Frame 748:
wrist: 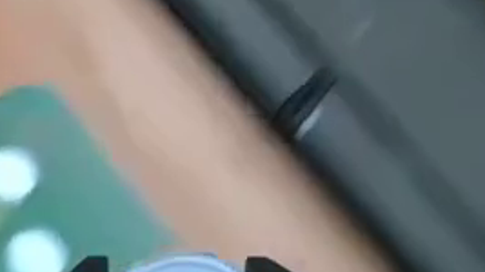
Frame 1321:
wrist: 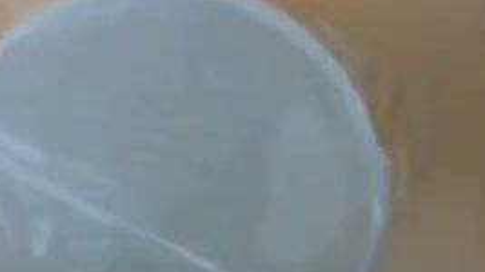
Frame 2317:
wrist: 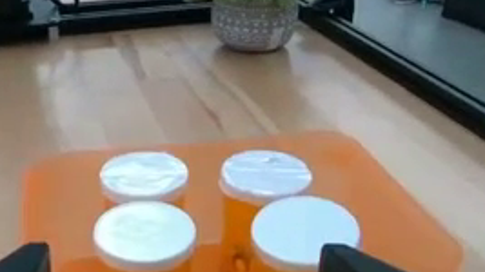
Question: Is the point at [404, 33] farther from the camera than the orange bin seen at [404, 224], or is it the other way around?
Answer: The point at [404, 33]

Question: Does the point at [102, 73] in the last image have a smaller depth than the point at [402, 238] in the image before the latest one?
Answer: No

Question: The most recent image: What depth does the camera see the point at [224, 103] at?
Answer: 55.1 centimeters

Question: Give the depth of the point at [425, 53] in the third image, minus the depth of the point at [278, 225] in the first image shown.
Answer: 293.6 centimeters

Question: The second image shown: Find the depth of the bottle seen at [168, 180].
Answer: 5.7 centimeters

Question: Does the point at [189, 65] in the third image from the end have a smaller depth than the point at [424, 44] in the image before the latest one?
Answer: No

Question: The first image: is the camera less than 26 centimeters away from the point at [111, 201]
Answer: No

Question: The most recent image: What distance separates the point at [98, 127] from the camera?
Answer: 48.4 centimeters

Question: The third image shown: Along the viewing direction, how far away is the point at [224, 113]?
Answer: 53.4 centimeters

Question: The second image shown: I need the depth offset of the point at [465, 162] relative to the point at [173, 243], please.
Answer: 5.5 centimeters

